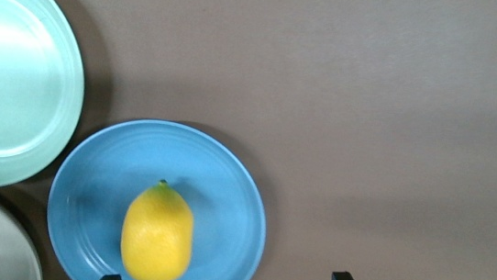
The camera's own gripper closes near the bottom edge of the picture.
Q1. How long is a straight line from the fingertips to the blue plate @ (x=124, y=160), in cm?
A1. 20 cm

Q2. How far are the fingers' ends from the lemon, in cm?
A2. 14 cm

